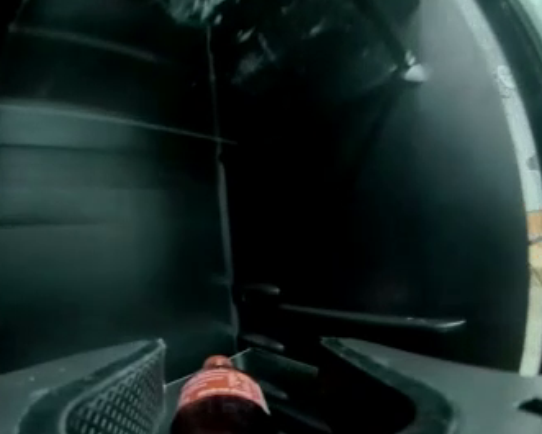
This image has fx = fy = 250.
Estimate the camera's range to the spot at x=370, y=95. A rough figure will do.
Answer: 0.21 m from the camera.
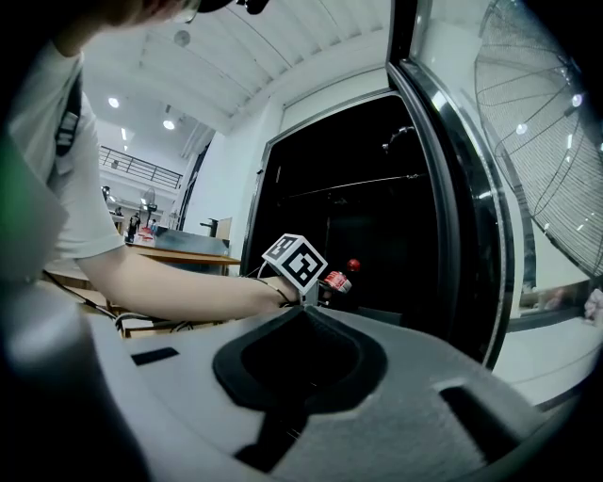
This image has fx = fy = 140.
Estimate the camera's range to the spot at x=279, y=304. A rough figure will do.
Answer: 0.21 m from the camera.
